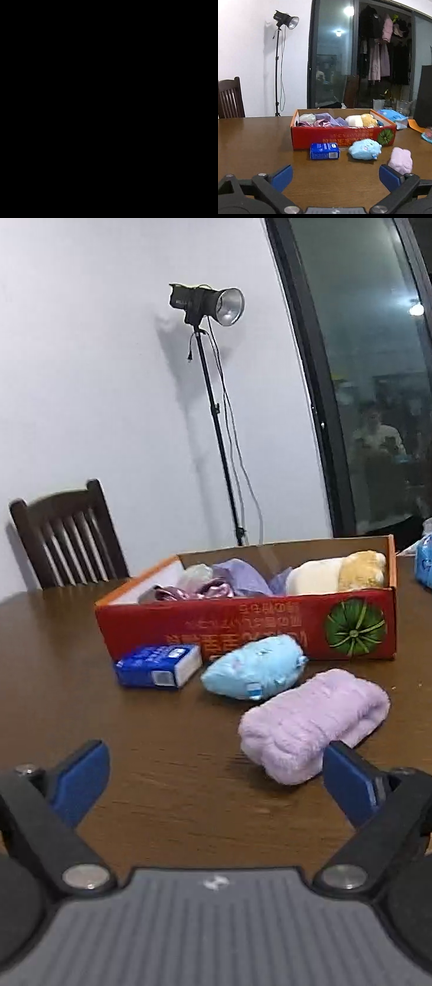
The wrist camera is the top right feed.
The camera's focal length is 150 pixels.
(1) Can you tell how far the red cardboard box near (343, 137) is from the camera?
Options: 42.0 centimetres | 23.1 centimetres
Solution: 42.0 centimetres
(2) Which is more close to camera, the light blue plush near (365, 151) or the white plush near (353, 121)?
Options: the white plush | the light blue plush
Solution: the light blue plush
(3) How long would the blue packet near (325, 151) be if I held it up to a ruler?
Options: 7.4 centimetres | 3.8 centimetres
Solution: 7.4 centimetres
